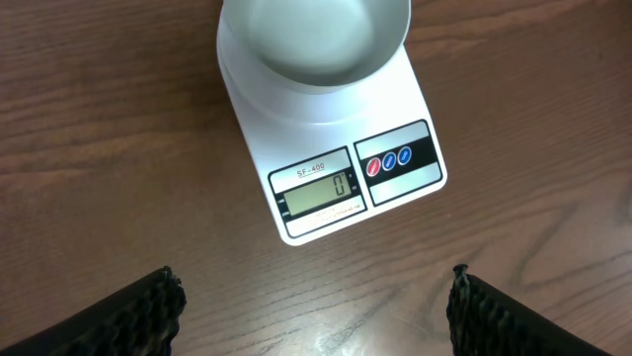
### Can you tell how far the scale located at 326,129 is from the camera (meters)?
0.255m

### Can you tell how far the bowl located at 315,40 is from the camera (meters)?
0.244m

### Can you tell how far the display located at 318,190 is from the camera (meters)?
0.255m

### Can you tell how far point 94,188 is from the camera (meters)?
0.246m

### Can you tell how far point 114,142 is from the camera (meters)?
0.251m

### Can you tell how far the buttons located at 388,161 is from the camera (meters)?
0.266m

